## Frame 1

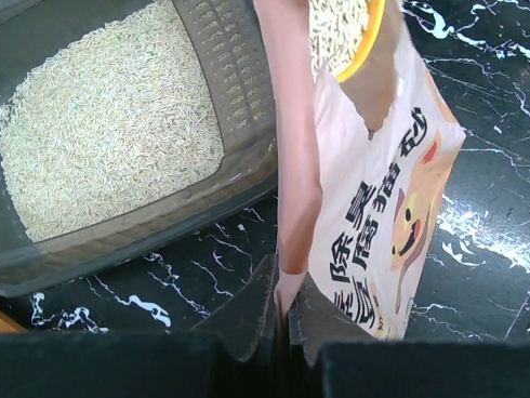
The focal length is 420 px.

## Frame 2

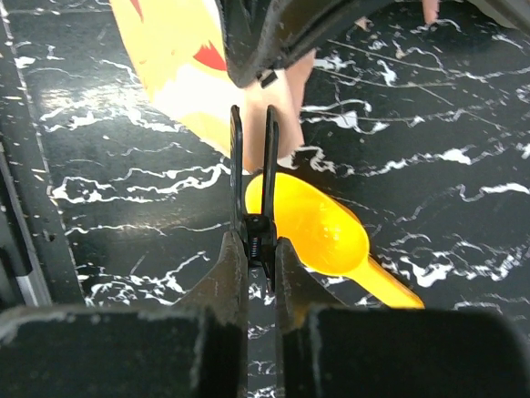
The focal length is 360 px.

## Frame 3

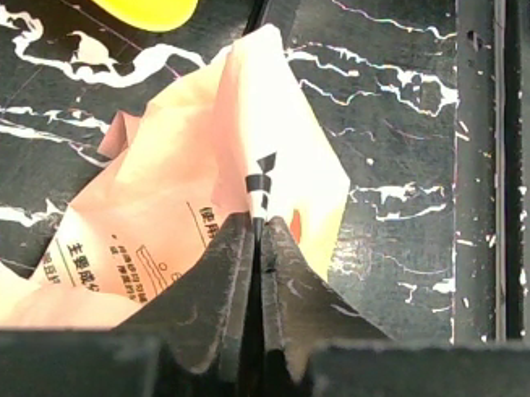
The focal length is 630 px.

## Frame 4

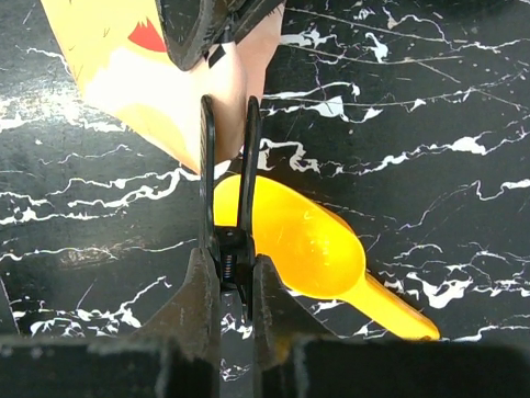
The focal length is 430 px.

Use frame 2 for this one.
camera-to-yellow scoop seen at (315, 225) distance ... 0.318 m
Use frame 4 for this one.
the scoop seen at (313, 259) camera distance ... 0.313 m
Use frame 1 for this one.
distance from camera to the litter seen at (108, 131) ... 0.437 m
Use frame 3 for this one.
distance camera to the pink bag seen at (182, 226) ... 0.172 m
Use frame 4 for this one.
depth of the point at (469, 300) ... 0.372 m
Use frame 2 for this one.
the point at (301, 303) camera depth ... 0.080 m
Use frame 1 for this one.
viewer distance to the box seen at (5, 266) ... 0.344 m
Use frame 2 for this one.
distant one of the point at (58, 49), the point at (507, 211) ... the point at (507, 211)
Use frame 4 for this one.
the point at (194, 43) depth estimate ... 0.125 m
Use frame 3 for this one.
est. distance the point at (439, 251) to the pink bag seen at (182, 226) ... 0.204 m
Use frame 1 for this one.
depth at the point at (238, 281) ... 0.415 m
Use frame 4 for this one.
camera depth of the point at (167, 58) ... 0.165 m
